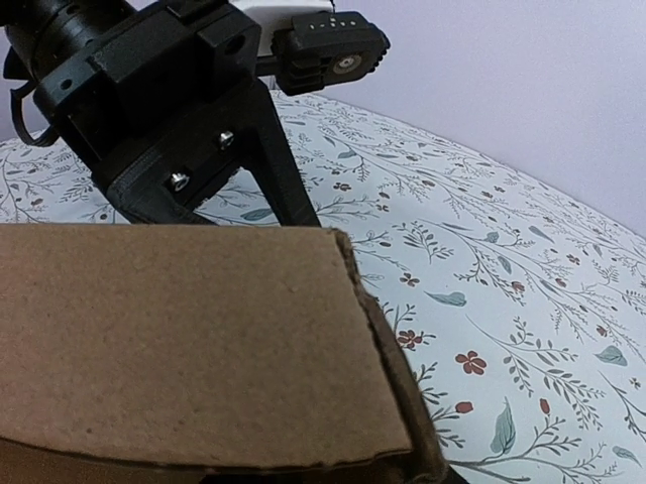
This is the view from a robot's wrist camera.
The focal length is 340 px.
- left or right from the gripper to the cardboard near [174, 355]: left
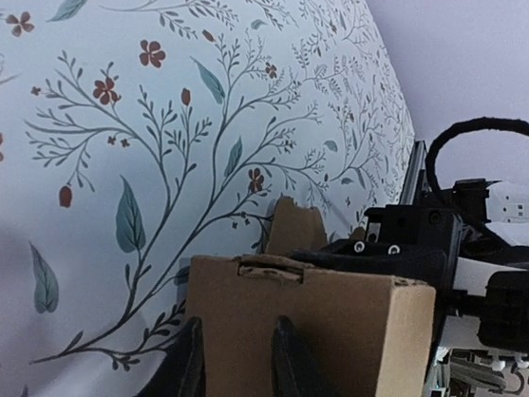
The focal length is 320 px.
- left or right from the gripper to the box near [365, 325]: right
